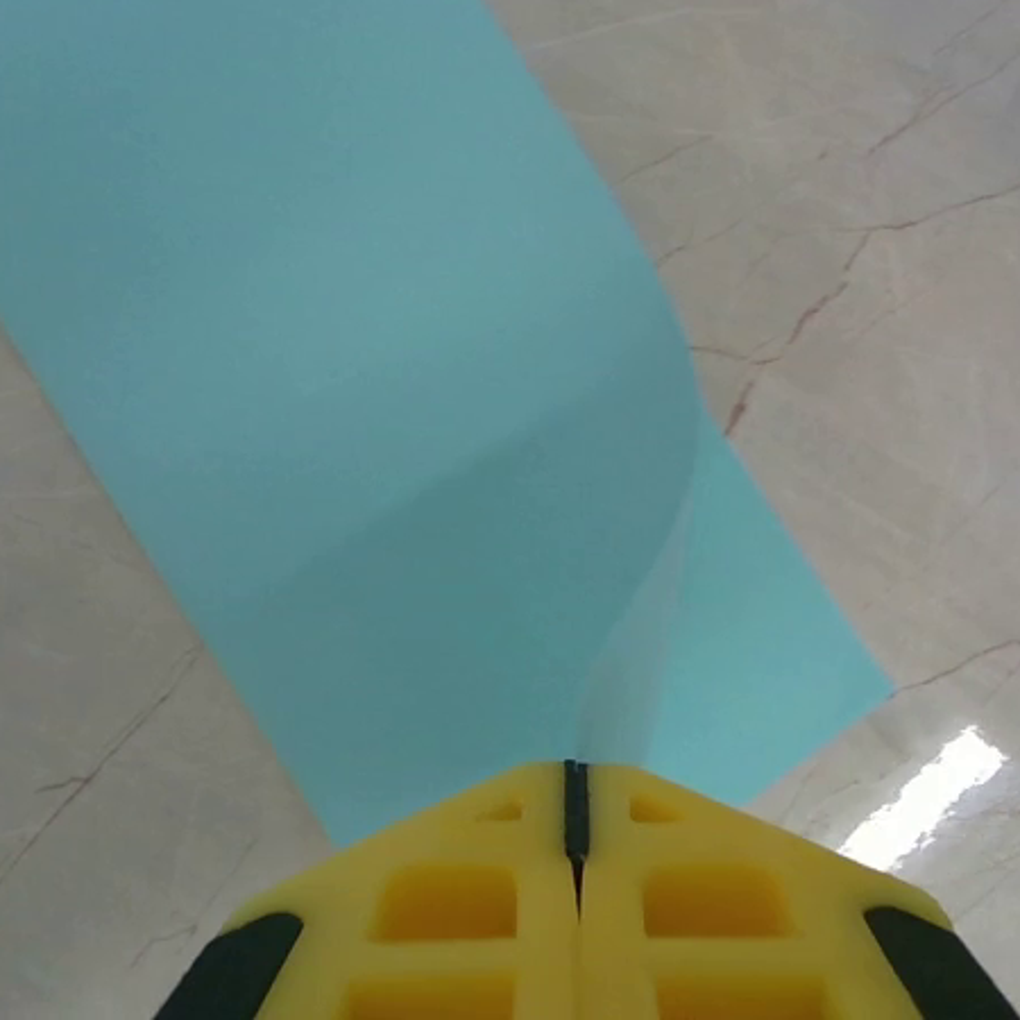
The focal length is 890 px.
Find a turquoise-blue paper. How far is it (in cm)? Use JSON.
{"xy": [336, 307], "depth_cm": 15.7}
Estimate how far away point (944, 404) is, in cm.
16.8
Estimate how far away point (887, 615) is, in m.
0.16
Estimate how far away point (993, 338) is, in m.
0.17
